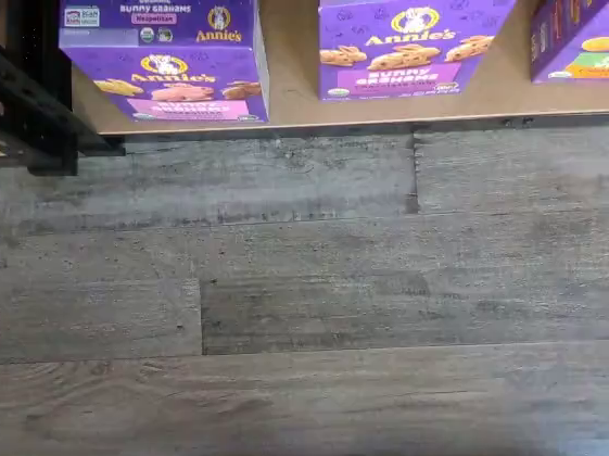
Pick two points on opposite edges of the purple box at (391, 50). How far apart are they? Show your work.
Physical size ≈ 13.7 cm
Opposite edges: (320, 50), (486, 50)
Size in the image = 486 - 320 = 166 px
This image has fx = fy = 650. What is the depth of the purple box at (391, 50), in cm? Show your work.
Distance from the camera = focal length * physical size / size in the image = 650 * 13.7 / 166 = 53.6 cm
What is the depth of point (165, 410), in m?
0.71
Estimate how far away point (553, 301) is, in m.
0.69
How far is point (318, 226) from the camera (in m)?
0.71
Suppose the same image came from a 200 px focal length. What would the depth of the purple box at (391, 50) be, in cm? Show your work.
Distance from the camera = focal length * physical size / size in the image = 200 * 13.7 / 166 = 16.5 cm
